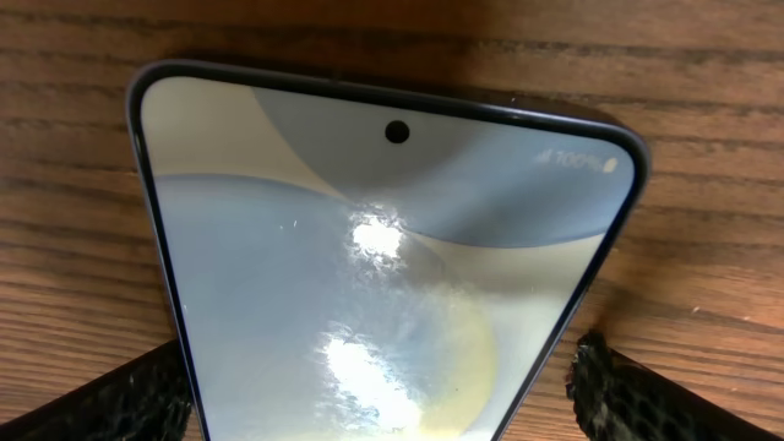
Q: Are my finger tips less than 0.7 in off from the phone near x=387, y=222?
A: No
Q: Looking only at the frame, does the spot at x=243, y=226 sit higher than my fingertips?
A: Yes
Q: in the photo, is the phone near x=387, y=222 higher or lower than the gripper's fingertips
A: Higher
